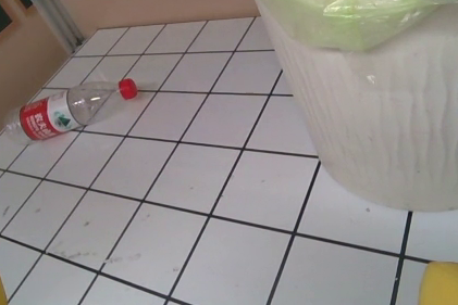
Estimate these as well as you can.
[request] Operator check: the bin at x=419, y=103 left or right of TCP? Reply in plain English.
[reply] Right for the bin at x=419, y=103.
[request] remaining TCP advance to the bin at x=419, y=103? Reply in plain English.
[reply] About 21 centimetres.
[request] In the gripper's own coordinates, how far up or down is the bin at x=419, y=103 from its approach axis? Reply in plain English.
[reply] It's 5 centimetres down in the gripper's frame.
